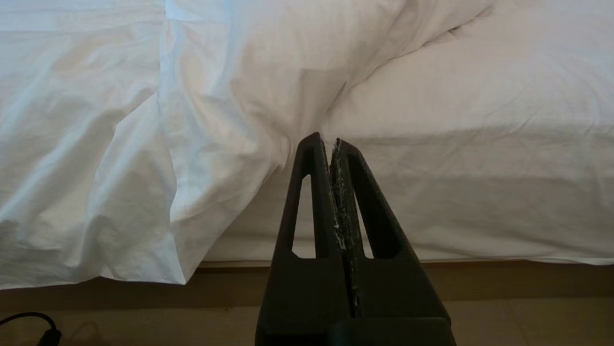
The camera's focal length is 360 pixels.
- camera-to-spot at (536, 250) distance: 517 millimetres.
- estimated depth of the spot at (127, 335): 700 millimetres.
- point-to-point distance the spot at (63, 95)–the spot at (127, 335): 537 millimetres.
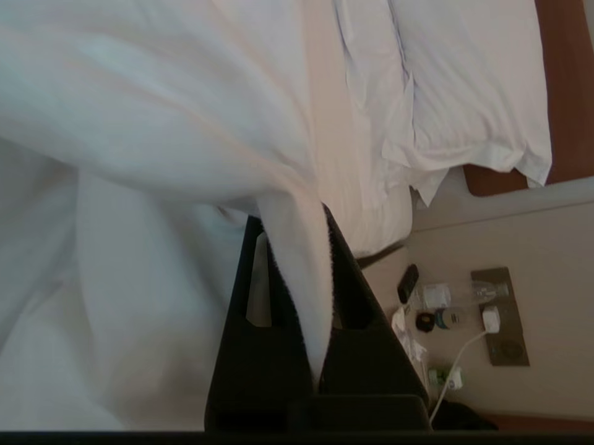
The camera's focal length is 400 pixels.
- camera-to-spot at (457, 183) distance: 1153 millimetres.
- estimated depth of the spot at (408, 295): 1122 millimetres.
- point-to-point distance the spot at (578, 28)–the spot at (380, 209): 602 millimetres.
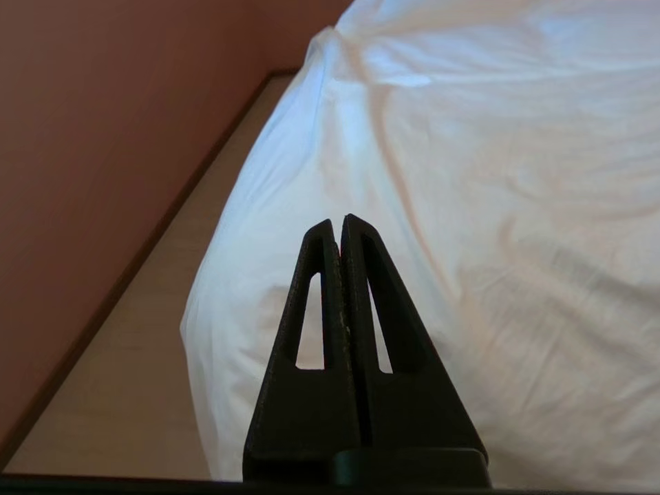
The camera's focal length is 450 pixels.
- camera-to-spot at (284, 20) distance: 2291 millimetres.
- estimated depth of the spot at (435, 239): 401 millimetres.
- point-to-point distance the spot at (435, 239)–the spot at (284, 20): 2236 millimetres.
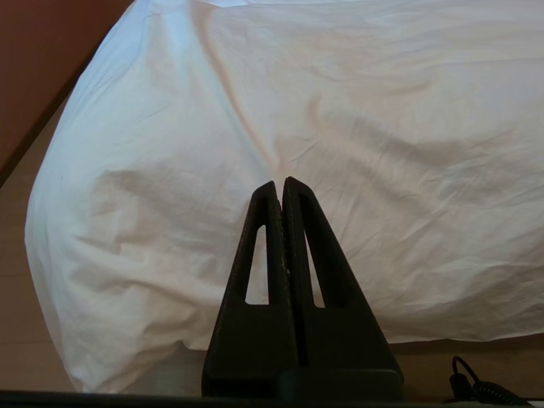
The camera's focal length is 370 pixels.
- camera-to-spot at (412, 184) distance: 361 millimetres.
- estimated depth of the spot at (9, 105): 1268 millimetres.
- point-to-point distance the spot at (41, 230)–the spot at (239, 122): 263 millimetres.
